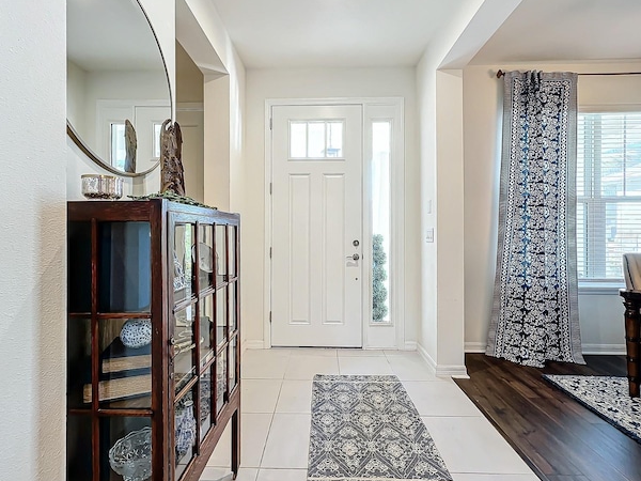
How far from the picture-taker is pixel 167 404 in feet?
3.22

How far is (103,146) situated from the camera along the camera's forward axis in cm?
136

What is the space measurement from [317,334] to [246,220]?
129cm

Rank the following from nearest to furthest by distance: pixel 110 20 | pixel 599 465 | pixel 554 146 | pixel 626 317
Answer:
pixel 110 20, pixel 599 465, pixel 626 317, pixel 554 146

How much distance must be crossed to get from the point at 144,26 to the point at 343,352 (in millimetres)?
2965

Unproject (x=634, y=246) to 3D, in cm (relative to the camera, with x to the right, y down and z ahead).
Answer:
(289, 5, 357)

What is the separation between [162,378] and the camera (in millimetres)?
970

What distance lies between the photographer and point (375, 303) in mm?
3697

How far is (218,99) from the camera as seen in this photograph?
303 centimetres

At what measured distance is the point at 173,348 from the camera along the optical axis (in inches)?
40.6

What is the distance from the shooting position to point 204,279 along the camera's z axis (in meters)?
1.34

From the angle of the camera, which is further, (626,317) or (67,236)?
(626,317)

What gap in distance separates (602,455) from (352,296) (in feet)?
6.99

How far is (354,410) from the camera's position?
2390 millimetres

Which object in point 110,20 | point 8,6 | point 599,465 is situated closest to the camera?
point 8,6

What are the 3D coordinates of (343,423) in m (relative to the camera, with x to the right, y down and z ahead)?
(0.13, 1.06, 2.23)

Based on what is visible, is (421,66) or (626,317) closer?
(626,317)

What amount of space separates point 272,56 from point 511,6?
1.95 meters

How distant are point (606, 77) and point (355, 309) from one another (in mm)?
3155

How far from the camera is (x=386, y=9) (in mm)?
2660

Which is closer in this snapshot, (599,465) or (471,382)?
(599,465)

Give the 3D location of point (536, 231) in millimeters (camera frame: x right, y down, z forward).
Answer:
(1898, -81, 3382)

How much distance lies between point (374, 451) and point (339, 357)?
1.51m
